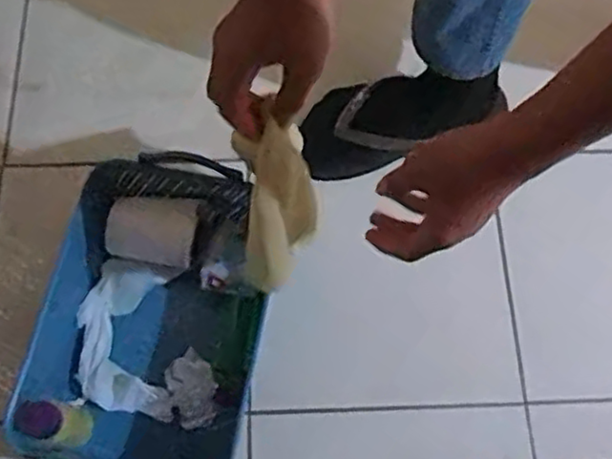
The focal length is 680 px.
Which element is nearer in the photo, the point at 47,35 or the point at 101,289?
the point at 101,289

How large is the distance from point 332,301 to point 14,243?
374 millimetres

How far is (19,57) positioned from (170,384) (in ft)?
1.52

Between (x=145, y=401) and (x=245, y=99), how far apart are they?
0.38 m

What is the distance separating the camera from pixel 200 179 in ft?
2.34

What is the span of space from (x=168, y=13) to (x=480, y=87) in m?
0.42

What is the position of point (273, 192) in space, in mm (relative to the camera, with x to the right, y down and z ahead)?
(-25, -29, 523)

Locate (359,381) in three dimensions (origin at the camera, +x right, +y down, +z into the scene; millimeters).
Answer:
(59, 167, 759)

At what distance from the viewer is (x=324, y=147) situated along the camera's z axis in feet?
2.65

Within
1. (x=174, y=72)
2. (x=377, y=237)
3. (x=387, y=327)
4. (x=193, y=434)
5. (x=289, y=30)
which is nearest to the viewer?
(x=289, y=30)

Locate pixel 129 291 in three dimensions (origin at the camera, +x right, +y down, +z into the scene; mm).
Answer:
(-194, 68, 752)

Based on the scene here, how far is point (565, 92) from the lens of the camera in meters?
0.36

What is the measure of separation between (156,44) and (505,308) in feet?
1.81

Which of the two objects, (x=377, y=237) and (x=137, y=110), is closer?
(x=377, y=237)

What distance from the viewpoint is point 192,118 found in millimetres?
865

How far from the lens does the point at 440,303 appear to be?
0.80 meters

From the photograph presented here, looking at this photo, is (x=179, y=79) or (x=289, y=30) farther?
(x=179, y=79)

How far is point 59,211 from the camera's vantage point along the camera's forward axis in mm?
810

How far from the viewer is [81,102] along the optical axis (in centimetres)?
84.7

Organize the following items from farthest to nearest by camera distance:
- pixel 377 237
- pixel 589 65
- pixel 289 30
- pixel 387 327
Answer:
1. pixel 387 327
2. pixel 377 237
3. pixel 289 30
4. pixel 589 65

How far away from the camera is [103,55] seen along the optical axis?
34.48 inches

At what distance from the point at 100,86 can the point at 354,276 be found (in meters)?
0.40

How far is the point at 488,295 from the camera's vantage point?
0.80 m
